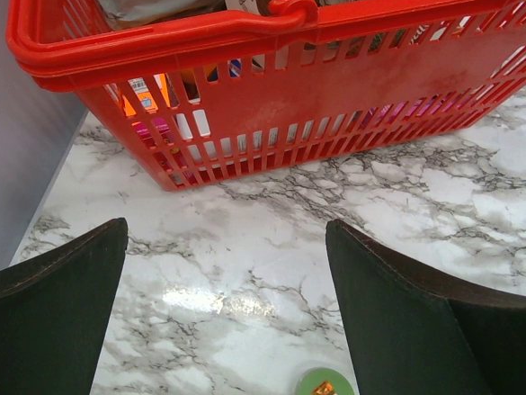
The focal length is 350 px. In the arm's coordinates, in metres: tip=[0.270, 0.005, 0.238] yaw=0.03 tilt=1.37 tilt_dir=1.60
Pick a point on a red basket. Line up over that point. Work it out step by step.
Red basket: pixel (349, 82)
Spot straight below the gripper: (236, 311)
Error right in the picture ≈ 0.089 m
Error up in the picture ≈ 0.141 m
Picture right, in the arm's axes = (cos(yaw), sin(yaw)) = (cos(0.03), sin(0.03)) = (1.000, 0.030)
Picture up, in the arm's axes = (-sin(yaw), cos(yaw)) = (-0.030, 1.000)
Move = error right × picture right + error up × picture up = 0.089 × (1.000, 0.030) + 0.141 × (-0.030, 1.000) = (0.085, 0.144) m
Target = tip + move = (0.270, 0.005) + (0.085, 0.144) = (0.355, 0.149) m
Length of the move = √(0.085² + 0.144²) = 0.167 m
Lined up already (within 0.02 m)? 0.167 ≥ 0.02, so no
